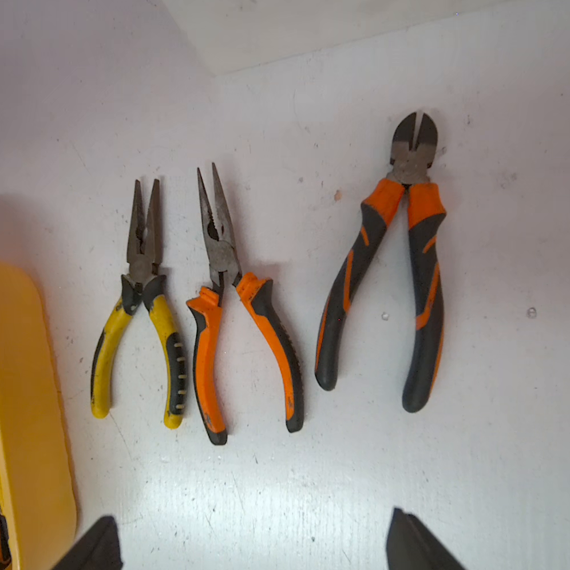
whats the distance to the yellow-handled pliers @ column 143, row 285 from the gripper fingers The gap is 20.6 centimetres.
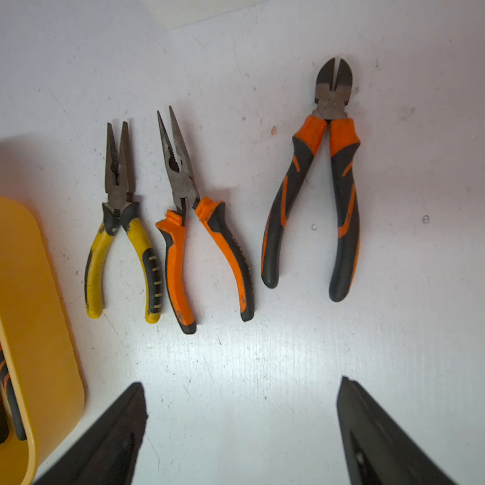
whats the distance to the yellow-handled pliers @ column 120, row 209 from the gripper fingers The gap is 19.3 centimetres.
